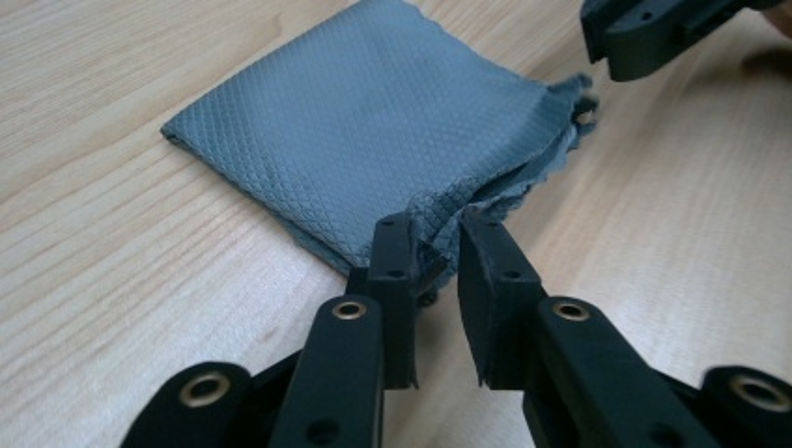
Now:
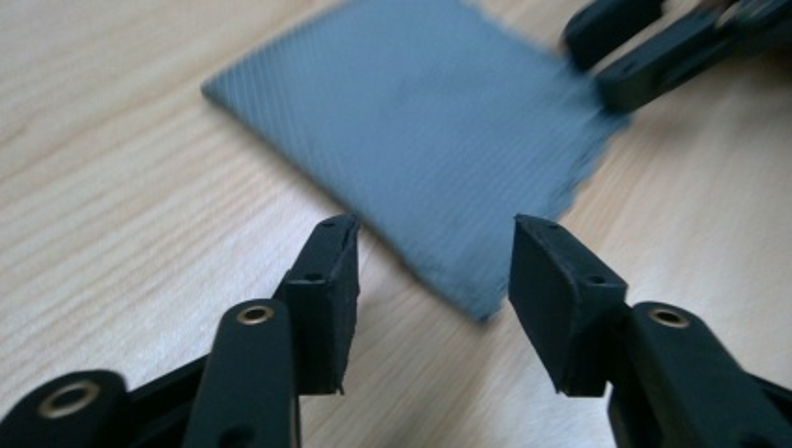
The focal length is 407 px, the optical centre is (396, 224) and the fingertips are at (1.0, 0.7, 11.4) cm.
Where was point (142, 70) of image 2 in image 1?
[104, 111]
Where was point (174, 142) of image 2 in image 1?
[134, 186]
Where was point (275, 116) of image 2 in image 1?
[235, 151]
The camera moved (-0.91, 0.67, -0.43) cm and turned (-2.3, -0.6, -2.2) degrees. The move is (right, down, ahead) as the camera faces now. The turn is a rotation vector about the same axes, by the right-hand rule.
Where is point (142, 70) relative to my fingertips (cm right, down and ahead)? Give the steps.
In image 1: (104, 111)
Lens distortion: small
With the camera's turn undone = (104, 111) rotated by (2.3, 0.6, 2.2) degrees = (112, 83)
Parallax in x = 112 − 142 = -30 px
Pixels from centre = 112 − 396 = -284 px
Depth = (focal length × move right − pixels from centre × move ahead) ÷ parallax = (407 × (-0.91) − (-284) × (-0.43)) ÷ (-30) = (-370.37 − 122.12) ÷ (-30) = -492.49 ÷ (-30) = 16.4 cm
Right of the camera = (x − centre x) × depth ÷ focal length = (142 − 396) × 16.4 ÷ 407 = -10.2 cm
Down from the camera = (y − centre y) × depth ÷ focal length = (70 − 224) × 16.4 ÷ 407 = -6.2 cm
Offset = (right, down, depth) − fingertips = (-10.2, -6.2, 16.4) − (1.0, 0.7, 11.4) = (-11.2, -6.9, 5.0) cm
Between the fingers? no
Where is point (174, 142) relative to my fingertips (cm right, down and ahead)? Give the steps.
In image 1: (134, 186)
Lens distortion: small
With the camera's turn undone = (134, 186) rotated by (2.3, 0.6, 2.2) degrees = (141, 160)
Parallax in x = 141 − 174 = -33 px
Pixels from centre = 141 − 396 = -255 px
Depth = (focal length × move right − pixels from centre × move ahead) ÷ parallax = (407 × (-0.91) − (-255) × (-0.43)) ÷ (-33) = (-370.37 − 109.65) ÷ (-33) = -480.02 ÷ (-33) = 14.5 cm
Right of the camera = (x − centre x) × depth ÷ focal length = (174 − 396) × 14.5 ÷ 407 = -7.9 cm
Down from the camera = (y − centre y) × depth ÷ focal length = (142 − 224) × 14.5 ÷ 407 = -2.9 cm
Offset = (right, down, depth) − fingertips = (-7.9, -2.9, 14.5) − (1.0, 0.7, 11.4) = (-8.9, -3.6, 3.1) cm
Between the fingers? no
